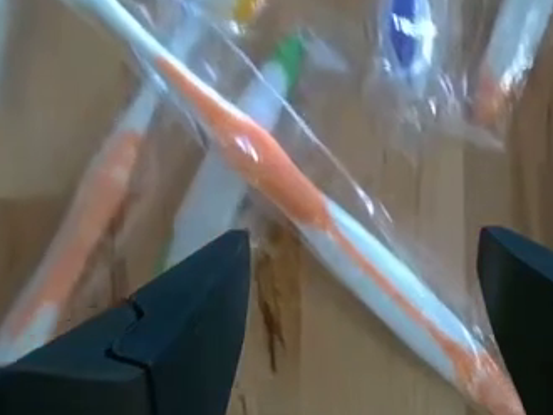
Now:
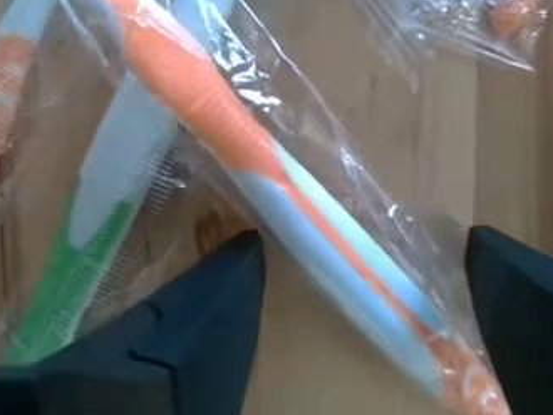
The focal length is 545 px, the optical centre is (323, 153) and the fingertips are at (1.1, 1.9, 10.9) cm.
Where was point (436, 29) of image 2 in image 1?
[430, 122]
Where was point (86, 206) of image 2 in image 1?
[178, 252]
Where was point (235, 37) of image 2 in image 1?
[284, 129]
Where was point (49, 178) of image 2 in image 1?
[148, 231]
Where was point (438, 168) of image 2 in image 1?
[436, 222]
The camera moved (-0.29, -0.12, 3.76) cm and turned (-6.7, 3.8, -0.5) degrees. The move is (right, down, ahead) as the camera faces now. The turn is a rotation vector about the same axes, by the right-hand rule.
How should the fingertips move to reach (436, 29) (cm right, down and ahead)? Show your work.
Match in image 1: (430, 122)
Lens distortion: small
Without the rotation = (430, 122) rotated by (6.7, -3.8, 0.5) degrees = (395, 59)
Parallax in x = 395 − 436 = -41 px
Pixels from centre = 395 − 323 = 72 px
Depth = (focal length × move right − pixels from centre × move ahead) / parallax = (545 × (-0.29) − 72 × 3.76) / (-41) = (-158.05 − 270.72) / (-41) = -428.77 / (-41) = 10.5 cm
Right of the camera = (x − centre x) × depth / focal length = (436 − 323) × 10.5 / 545 = 2.2 cm
Down from the camera = (y − centre y) × depth / focal length = (29 − 153) × 10.5 / 545 = -2.4 cm
Offset = (right, down, depth) − fingertips = (2.2, -2.4, 10.5) − (1.1, 1.9, 10.9) = (1.1, -4.3, -0.4) cm
Is that point where the fingertips would close? no
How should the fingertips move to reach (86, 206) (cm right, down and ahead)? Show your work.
Match in image 1: (178, 252)
Lens distortion: small
Without the rotation = (178, 252) rotated by (6.7, -3.8, 0.5) degrees = (140, 187)
Parallax in x = 140 − 86 = 54 px
Pixels from centre = 140 − 323 = -183 px
Depth = (focal length × move right − pixels from centre × move ahead) / parallax = (545 × (-0.29) − (-183) × 3.76) / 54 = (-158.05 − (-688.08)) / 54 = 530.03 / 54 = 9.8 cm
Right of the camera = (x − centre x) × depth / focal length = (86 − 323) × 9.8 / 545 = -4.3 cm
Down from the camera = (y − centre y) × depth / focal length = (206 − 153) × 9.8 / 545 = 1.0 cm
Offset = (right, down, depth) − fingertips = (-4.3, 1.0, 9.8) − (1.1, 1.9, 10.9) = (-5.4, -0.9, -1.1) cm
Is that point where the fingertips would close? no
